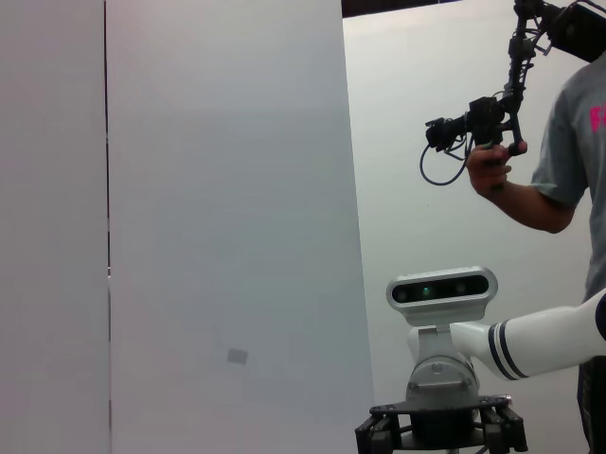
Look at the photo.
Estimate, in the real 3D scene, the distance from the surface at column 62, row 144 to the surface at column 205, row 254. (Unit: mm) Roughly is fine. The distance is about 249 millimetres.
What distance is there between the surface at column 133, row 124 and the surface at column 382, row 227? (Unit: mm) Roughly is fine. That's roughly 1452 millimetres.
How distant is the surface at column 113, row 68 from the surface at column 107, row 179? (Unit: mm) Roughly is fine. ~175 millimetres
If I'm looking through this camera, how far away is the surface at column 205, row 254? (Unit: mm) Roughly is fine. Around 865 millimetres.
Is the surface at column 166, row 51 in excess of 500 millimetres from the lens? Yes
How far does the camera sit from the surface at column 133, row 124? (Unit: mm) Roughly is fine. Its depth is about 890 millimetres.
